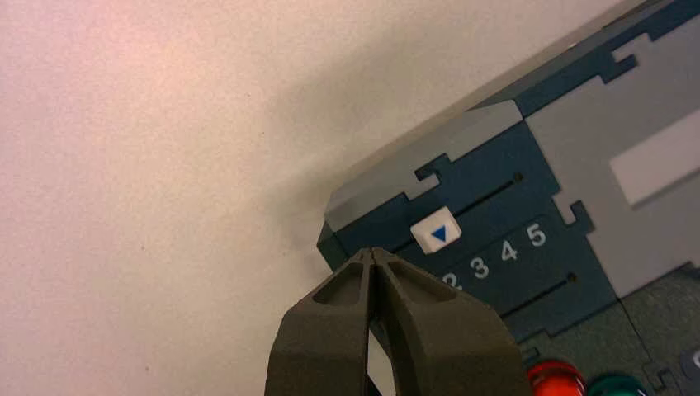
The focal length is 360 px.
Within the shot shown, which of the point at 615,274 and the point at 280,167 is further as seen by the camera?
the point at 280,167

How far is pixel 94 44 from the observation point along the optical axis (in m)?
0.234

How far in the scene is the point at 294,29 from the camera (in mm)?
232

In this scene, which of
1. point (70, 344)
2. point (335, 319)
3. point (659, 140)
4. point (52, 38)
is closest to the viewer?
point (335, 319)

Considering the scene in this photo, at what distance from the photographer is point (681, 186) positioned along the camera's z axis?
0.161 m

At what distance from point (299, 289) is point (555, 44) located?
24.1 cm

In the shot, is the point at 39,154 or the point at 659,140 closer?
the point at 659,140

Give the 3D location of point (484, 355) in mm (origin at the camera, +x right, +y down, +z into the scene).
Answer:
(27, 30, 70)

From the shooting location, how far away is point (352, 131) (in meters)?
0.242

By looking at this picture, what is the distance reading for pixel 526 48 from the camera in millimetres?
233

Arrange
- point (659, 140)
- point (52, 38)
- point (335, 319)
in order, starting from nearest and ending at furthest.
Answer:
point (335, 319)
point (659, 140)
point (52, 38)

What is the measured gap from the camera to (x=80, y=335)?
10.45 inches

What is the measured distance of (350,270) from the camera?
11.3 cm

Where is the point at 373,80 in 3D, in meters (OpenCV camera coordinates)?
(0.016, -0.080, 0.237)

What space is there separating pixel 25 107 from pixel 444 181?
11.03 inches

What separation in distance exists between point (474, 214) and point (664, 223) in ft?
0.292

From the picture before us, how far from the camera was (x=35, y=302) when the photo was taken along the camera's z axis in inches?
10.30

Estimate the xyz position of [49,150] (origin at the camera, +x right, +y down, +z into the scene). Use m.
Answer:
(-0.207, -0.035, 0.245)

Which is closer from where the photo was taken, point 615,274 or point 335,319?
point 335,319

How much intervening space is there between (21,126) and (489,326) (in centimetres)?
31.4

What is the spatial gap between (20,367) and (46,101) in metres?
0.202

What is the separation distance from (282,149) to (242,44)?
7.3 cm

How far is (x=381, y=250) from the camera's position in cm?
13.2
